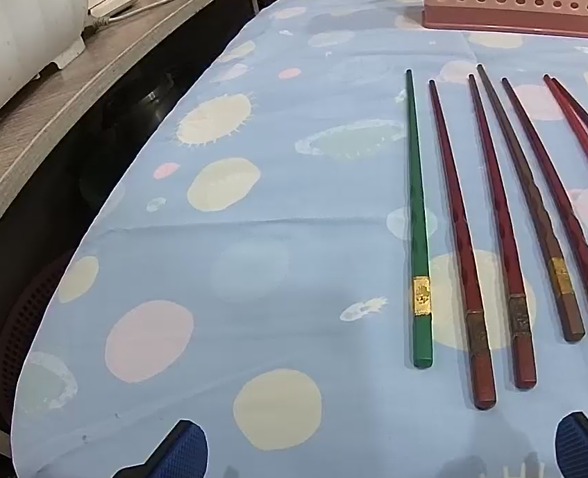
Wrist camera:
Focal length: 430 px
Let me know the depth of the spot at pixel (171,306). Measure in mm.
I'd say 204 mm.

The spot at pixel (333,385) or the spot at pixel (202,248): which one is nearer the camera?
That's the spot at pixel (333,385).

Is the spot at pixel (267,70) set back farther from the camera than the spot at pixel (437,80)? True or false?
true

Relative to the camera, is the spot at pixel (323,80) farther off than the spot at pixel (168,69)? True or false?
false

What's the straight distance from the spot at pixel (333,385) over to the spot at pixel (437,80)? Measure in mm.
Around 237 mm.

Give me the direct distance from the spot at pixel (267,70) to the spot at pixel (168,69). Measure in mm.
I'd say 324 mm.

The spot at pixel (171,306) to the spot at pixel (323,80), how far? Measure in mm.
Close to 213 mm.

